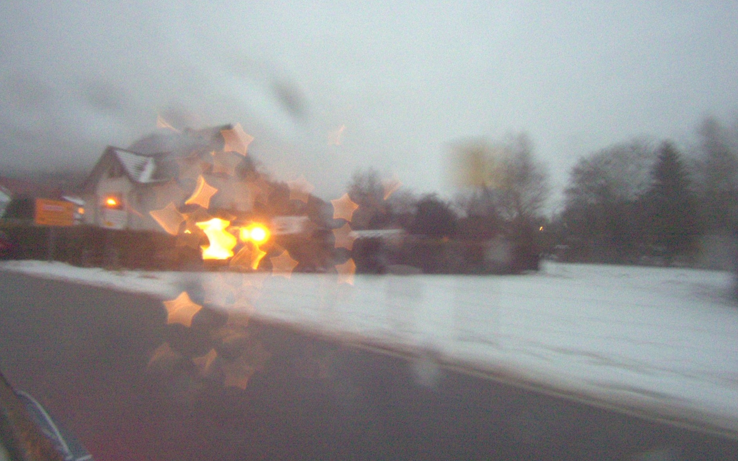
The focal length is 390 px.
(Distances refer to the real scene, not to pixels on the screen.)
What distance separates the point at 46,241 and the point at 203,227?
476 inches

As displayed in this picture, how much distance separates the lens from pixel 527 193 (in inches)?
1302

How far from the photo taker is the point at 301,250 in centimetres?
2613

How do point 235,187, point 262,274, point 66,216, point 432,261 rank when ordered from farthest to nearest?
1. point 235,187
2. point 432,261
3. point 262,274
4. point 66,216

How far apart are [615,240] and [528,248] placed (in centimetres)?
2919

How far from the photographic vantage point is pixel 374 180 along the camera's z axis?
52435 millimetres

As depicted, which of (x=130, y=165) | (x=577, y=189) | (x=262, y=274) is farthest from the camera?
(x=577, y=189)

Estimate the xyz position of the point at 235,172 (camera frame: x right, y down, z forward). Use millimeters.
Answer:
(-12442, -5254, 36777)

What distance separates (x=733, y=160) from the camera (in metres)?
20.8

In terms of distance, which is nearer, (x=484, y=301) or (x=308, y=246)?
(x=484, y=301)

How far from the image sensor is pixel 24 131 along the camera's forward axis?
18.0 meters

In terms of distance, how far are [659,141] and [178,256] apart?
46.7 metres

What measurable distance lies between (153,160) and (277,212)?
39.0ft

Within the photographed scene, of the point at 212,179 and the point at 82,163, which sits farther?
the point at 212,179

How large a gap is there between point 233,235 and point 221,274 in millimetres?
13221

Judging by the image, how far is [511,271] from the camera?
27406 millimetres

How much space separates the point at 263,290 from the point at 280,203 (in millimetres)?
36380

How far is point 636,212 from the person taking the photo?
41113 millimetres

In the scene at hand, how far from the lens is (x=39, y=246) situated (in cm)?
2154

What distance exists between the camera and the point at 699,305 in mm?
18551

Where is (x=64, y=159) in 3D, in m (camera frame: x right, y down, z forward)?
(-15.09, -3.39, 19.34)

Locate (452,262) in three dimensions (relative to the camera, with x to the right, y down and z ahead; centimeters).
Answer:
(572, 211, 2705)

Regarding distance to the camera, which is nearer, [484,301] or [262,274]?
[484,301]
